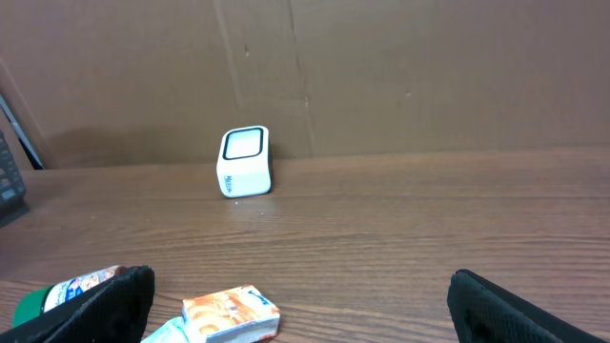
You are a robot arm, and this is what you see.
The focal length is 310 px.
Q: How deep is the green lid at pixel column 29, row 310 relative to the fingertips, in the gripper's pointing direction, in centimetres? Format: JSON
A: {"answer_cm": 12.5}
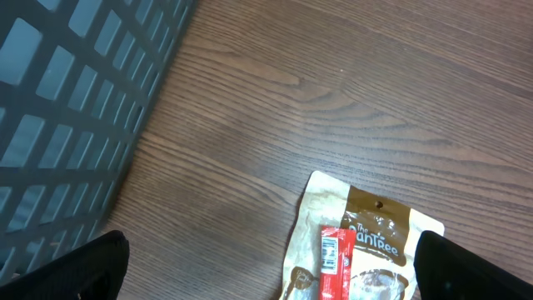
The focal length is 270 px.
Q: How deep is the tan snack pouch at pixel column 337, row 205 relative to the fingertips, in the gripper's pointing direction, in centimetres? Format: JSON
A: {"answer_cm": 15.5}
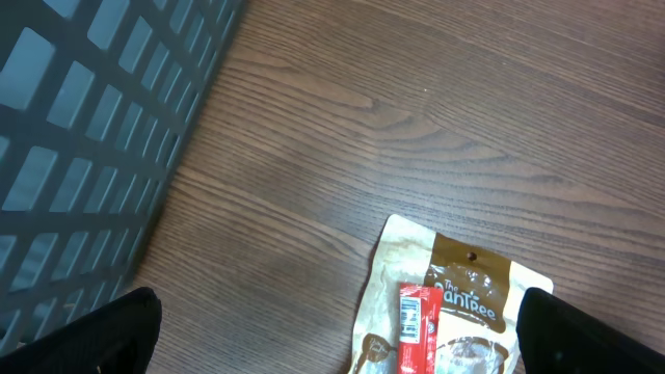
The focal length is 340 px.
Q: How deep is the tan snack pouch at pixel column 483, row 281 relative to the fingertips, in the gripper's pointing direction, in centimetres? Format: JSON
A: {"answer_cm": 14.5}
